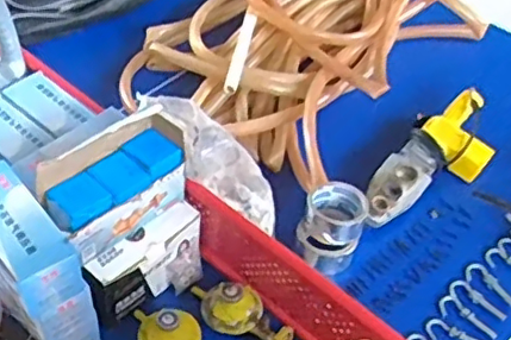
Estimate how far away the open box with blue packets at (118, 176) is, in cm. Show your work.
Edge pixels: (51, 216), (183, 132)
Real size: about 20.6 cm
Size in pixels = sqrt((183 - 51)^2 + (216 - 132)^2) = 156 px
Focal length: about 690 px
Distance from the camera = focal length * real size / size in pixels = 690 * 20.6 / 156 = 91.1 cm
